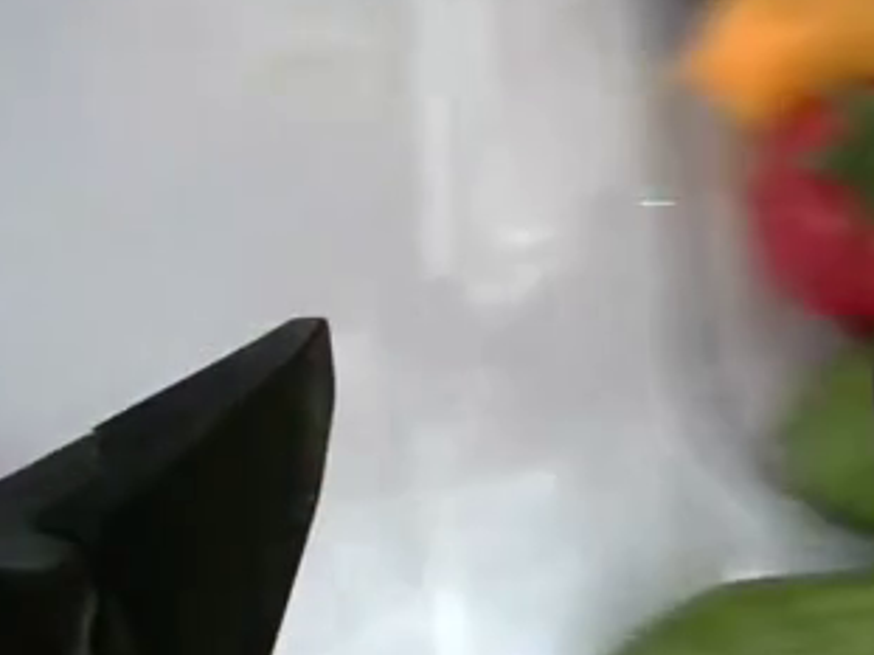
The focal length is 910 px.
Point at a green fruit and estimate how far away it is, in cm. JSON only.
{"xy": [833, 439], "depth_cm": 20.7}
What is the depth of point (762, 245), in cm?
23.3
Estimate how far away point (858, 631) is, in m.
0.179
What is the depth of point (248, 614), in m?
0.083
